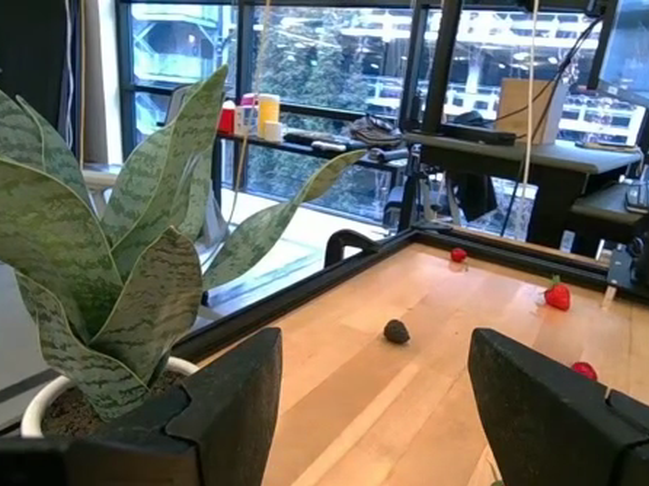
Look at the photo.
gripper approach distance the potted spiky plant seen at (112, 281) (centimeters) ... 7.9
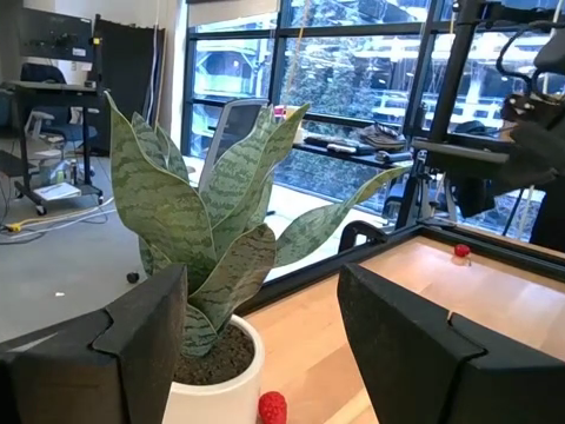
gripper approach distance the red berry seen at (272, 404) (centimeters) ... 14.0
